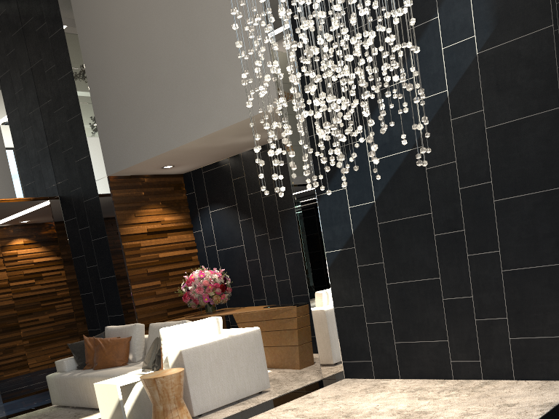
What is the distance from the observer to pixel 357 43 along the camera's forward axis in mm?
5251

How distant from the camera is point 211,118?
731cm

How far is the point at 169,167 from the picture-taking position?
8991 mm

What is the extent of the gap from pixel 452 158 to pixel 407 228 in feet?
2.30

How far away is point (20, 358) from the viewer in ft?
37.9

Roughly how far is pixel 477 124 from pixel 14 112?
6.86 metres

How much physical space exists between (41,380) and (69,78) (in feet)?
15.7

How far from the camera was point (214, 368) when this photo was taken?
225 inches

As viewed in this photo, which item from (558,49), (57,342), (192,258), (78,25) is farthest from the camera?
(57,342)

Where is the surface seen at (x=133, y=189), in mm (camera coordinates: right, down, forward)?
(-2035, -259, 9036)

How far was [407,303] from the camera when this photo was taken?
571 centimetres

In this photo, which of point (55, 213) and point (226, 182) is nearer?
point (226, 182)

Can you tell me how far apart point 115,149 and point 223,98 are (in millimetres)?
2155

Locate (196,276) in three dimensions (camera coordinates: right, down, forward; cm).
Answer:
(-111, 90, 847)

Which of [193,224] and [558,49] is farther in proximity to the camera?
[193,224]

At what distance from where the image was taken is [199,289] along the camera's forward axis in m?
8.38

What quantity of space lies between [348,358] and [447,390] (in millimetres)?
1343

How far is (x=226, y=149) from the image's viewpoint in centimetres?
842

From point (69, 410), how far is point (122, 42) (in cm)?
449

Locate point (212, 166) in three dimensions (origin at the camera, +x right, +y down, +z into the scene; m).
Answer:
(-0.95, -0.57, 9.27)

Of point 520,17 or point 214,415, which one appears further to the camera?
point 214,415

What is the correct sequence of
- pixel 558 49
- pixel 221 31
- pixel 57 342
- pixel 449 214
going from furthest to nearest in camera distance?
pixel 57 342
pixel 221 31
pixel 449 214
pixel 558 49

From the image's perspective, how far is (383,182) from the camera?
230 inches
